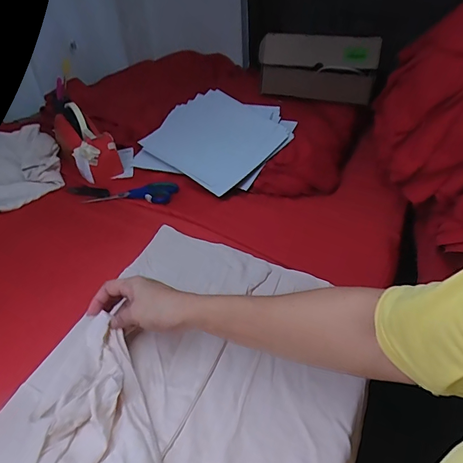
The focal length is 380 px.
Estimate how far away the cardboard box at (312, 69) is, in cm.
92.6
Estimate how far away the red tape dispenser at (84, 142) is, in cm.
82.7
